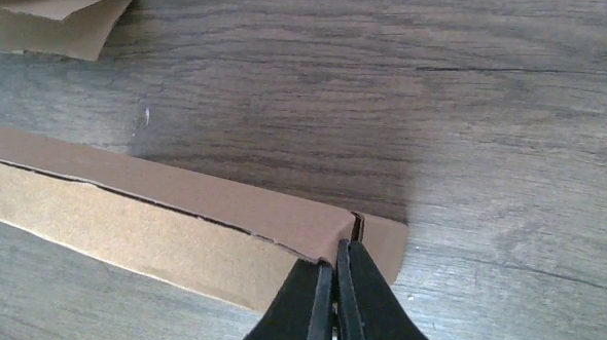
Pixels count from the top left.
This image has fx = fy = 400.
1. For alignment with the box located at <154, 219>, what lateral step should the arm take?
Looks like 49 millimeters left.
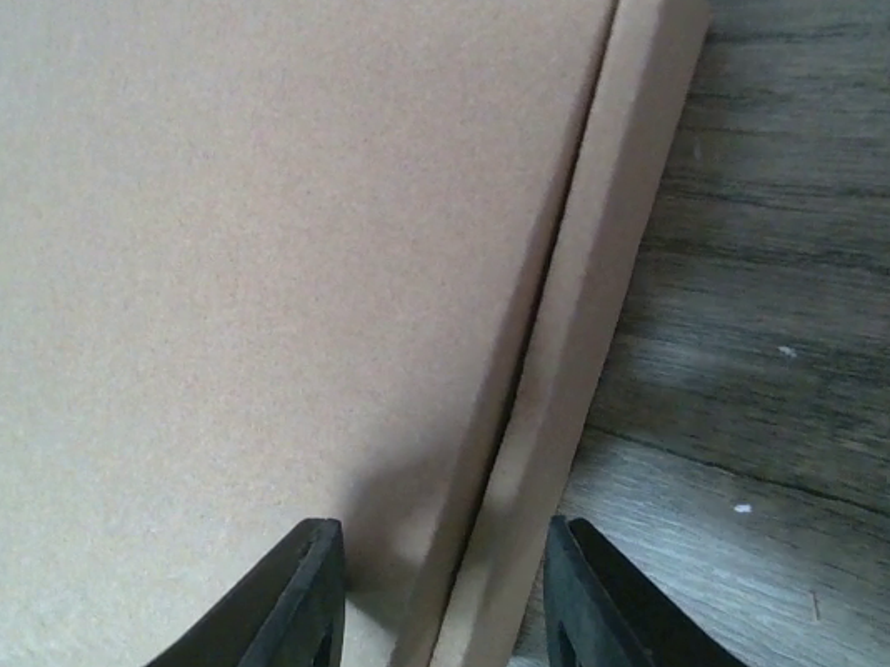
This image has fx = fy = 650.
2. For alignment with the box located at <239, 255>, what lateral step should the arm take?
Looks like 35 millimeters left.
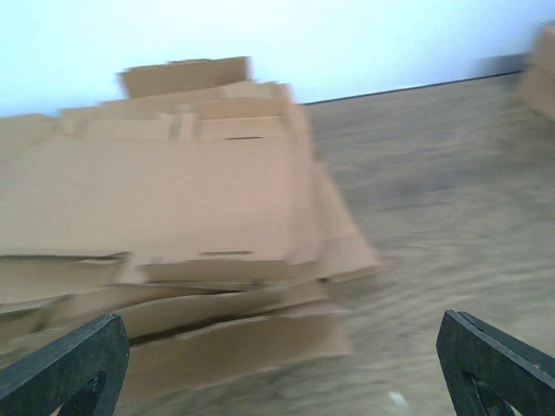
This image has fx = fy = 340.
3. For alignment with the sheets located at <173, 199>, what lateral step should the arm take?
Looks like 122 millimeters left.
